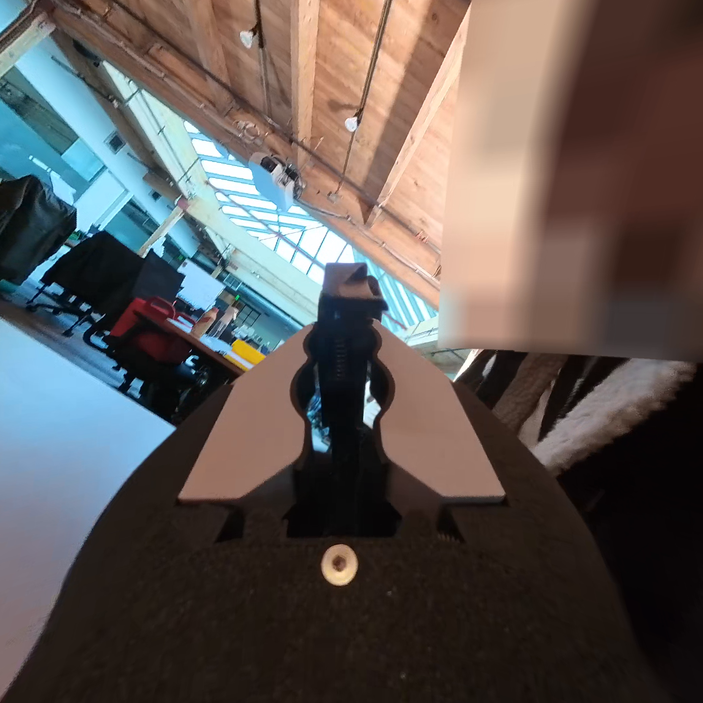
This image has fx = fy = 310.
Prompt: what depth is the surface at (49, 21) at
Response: That's 3.806 meters.

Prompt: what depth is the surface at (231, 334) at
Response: That's 3.392 meters.

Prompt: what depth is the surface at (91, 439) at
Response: That's 0.385 meters.

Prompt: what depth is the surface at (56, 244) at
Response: That's 2.253 meters.

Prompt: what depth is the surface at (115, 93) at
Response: That's 4.889 meters.

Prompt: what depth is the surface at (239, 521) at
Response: That's 0.062 meters.

